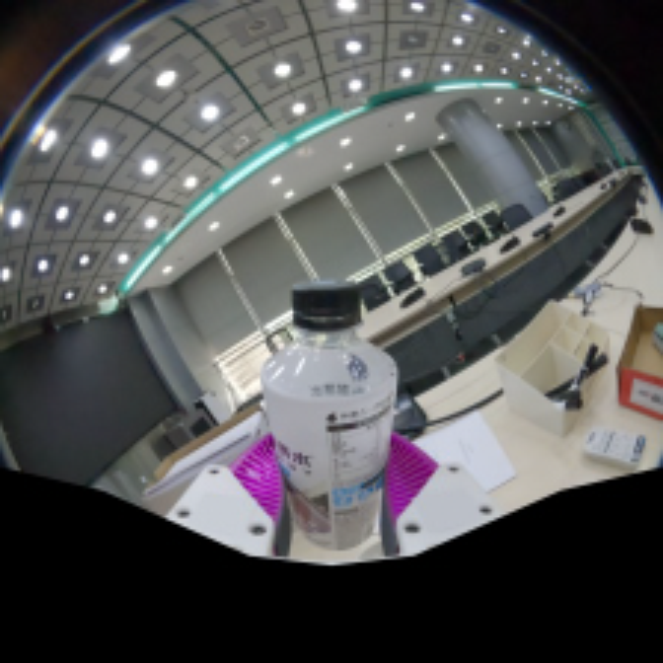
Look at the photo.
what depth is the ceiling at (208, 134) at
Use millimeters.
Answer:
About 1635 mm
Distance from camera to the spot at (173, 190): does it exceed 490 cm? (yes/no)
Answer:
No
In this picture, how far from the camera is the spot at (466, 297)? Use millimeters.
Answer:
About 1529 mm
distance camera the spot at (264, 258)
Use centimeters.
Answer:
About 501.7 cm
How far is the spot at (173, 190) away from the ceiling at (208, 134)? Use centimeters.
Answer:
About 84.8 cm
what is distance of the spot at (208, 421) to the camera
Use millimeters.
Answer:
About 3655 mm
